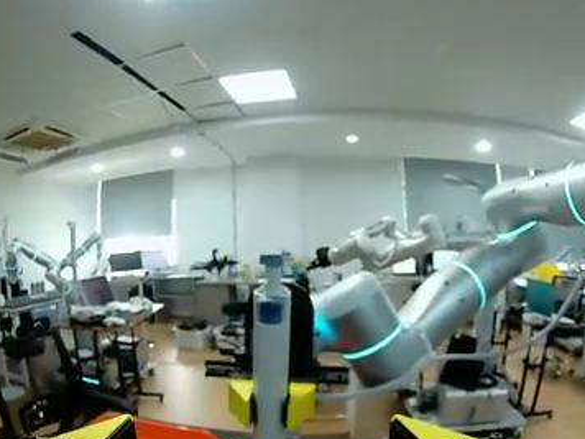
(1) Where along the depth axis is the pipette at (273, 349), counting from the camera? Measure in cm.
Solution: Looks like 21.0 cm.
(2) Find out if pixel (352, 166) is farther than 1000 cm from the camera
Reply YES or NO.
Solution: NO
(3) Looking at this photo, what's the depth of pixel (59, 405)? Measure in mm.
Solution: The depth is 1055 mm.
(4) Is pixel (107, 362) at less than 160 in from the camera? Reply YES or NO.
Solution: YES
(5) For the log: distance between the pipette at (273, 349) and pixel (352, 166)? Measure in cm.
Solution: roughly 524.2 cm
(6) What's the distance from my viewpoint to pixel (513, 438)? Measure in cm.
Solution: The depth is 155.7 cm.
